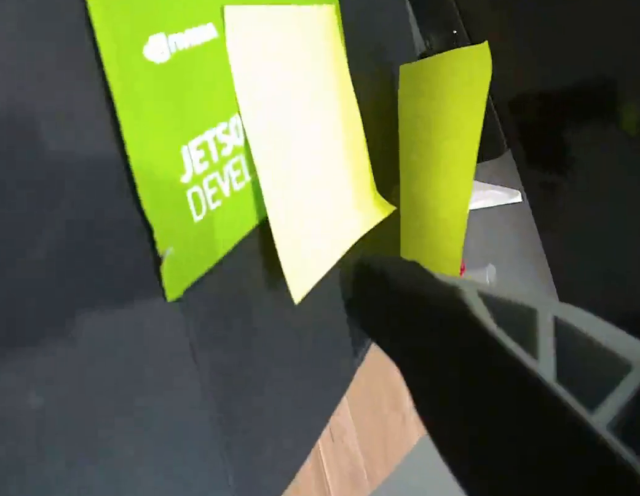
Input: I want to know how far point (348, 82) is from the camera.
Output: 21.1 centimetres.
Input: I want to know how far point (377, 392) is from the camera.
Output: 93.0 centimetres.
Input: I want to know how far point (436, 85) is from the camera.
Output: 21.7 centimetres.
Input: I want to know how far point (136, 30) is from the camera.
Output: 11.2 centimetres.
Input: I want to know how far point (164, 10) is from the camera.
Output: 12.0 centimetres.
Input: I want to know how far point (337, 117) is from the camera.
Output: 20.1 centimetres.
